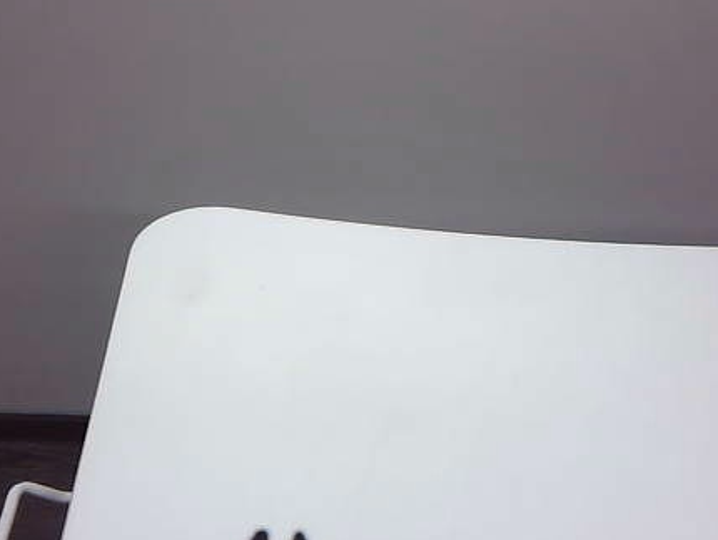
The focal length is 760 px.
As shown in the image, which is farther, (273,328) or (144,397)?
(273,328)

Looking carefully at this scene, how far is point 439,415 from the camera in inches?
14.79

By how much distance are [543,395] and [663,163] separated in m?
0.57

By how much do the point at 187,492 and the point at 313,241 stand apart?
189 millimetres

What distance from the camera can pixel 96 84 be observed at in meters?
0.78

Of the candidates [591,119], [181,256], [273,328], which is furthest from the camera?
[591,119]

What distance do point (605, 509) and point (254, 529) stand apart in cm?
15.5

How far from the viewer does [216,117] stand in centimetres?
81.2

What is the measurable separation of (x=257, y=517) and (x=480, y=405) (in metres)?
0.12

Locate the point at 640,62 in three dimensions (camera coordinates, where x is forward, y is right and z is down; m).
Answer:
(0.787, 0.291, -0.214)

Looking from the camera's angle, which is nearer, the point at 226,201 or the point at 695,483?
the point at 695,483

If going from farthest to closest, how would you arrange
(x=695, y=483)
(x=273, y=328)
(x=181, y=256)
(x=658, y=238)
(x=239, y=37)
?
(x=658, y=238) → (x=239, y=37) → (x=181, y=256) → (x=273, y=328) → (x=695, y=483)

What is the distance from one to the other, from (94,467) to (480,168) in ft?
2.04

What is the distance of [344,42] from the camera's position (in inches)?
29.95

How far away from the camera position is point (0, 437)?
46.47 inches

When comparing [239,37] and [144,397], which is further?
[239,37]

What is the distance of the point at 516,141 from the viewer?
843 mm

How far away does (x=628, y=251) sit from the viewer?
0.50 m

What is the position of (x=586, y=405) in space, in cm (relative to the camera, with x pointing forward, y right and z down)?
(39.0, 11.6, 6.9)

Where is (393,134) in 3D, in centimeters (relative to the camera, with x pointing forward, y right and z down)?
(83.2, 3.8, -14.9)

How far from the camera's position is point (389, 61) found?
0.78 metres

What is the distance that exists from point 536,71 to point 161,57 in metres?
0.39

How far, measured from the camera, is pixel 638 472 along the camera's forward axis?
1.184ft
